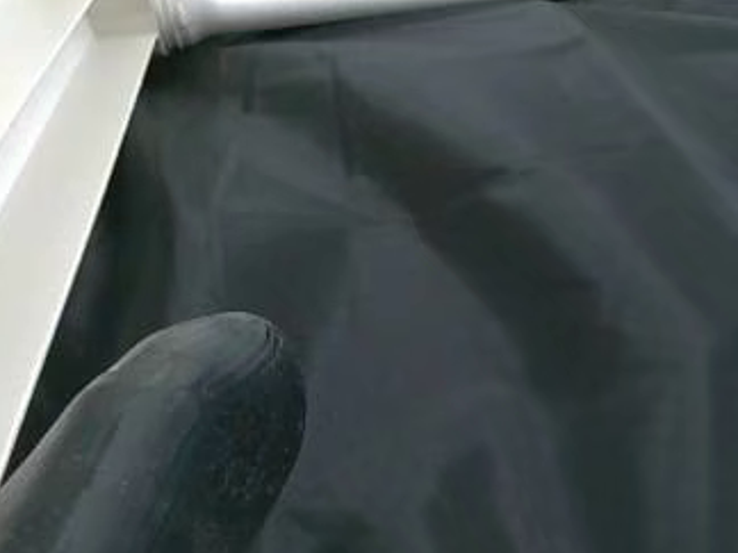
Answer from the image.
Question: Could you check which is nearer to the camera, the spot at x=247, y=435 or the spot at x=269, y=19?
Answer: the spot at x=247, y=435

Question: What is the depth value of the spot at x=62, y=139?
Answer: 35.5 centimeters

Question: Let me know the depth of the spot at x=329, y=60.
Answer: 45.2 centimeters

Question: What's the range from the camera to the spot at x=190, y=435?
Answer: 7.4 centimeters

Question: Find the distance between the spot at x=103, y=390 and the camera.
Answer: 7.8 centimeters

